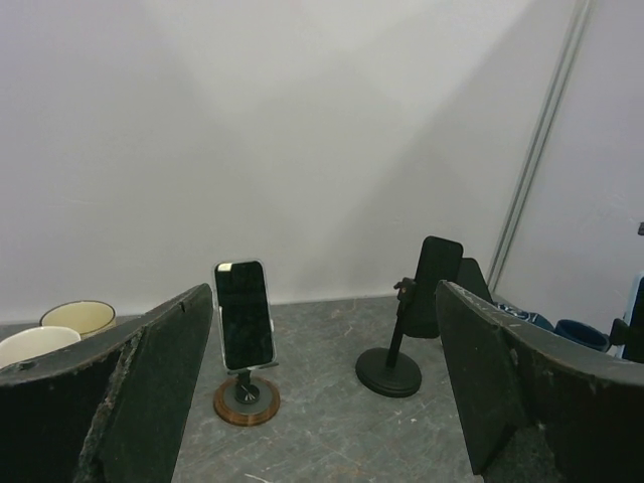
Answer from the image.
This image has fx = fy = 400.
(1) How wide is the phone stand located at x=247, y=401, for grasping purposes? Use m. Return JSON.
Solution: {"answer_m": 0.087}
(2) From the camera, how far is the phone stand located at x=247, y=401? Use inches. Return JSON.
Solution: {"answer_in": 21.7}
